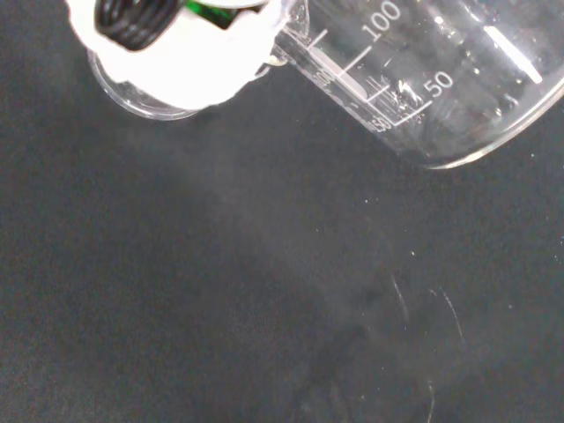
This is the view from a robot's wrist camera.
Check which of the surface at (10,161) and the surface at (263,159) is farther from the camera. the surface at (263,159)
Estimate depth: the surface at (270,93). 282 mm
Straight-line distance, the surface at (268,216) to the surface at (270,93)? 65 mm
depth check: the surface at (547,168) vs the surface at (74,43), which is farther the surface at (547,168)
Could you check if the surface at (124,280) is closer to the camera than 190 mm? no
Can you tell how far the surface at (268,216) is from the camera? 273 mm
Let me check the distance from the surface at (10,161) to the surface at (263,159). 115 mm
